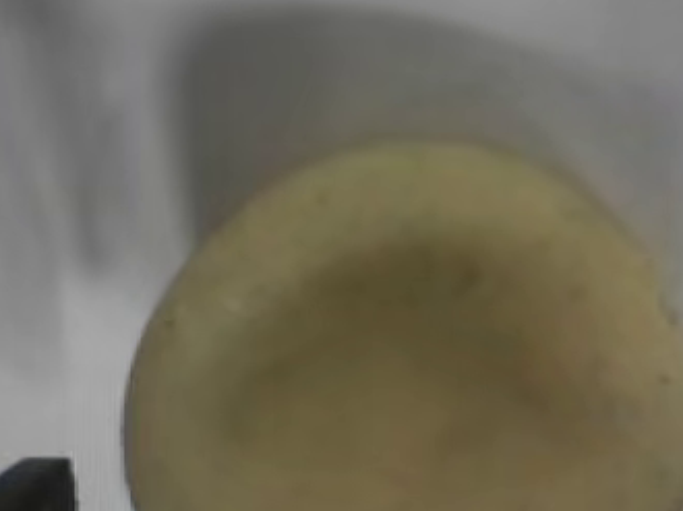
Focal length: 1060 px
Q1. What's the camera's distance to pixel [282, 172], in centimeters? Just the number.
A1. 12.6

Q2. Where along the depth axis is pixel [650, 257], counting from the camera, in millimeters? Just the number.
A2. 122

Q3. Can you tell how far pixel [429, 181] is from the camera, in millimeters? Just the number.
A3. 112

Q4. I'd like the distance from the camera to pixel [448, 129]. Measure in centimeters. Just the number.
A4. 12.0

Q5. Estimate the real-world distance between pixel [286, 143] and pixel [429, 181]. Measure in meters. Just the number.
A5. 0.021

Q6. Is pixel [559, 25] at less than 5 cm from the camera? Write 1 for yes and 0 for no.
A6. 0

